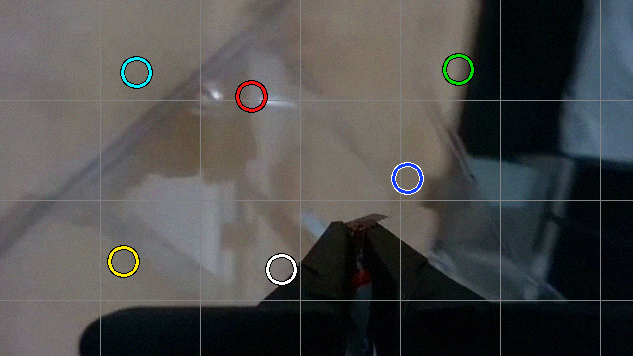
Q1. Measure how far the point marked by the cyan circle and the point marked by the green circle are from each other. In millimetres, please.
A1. 229 millimeters.

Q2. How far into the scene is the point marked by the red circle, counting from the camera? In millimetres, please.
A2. 192 millimeters.

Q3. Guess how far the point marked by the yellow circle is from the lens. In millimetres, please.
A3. 182 millimeters.

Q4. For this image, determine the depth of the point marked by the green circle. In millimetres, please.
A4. 258 millimeters.

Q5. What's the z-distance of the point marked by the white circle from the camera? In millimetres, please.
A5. 230 millimeters.

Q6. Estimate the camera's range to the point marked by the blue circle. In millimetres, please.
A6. 261 millimeters.

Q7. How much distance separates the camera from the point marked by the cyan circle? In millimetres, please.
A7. 164 millimeters.

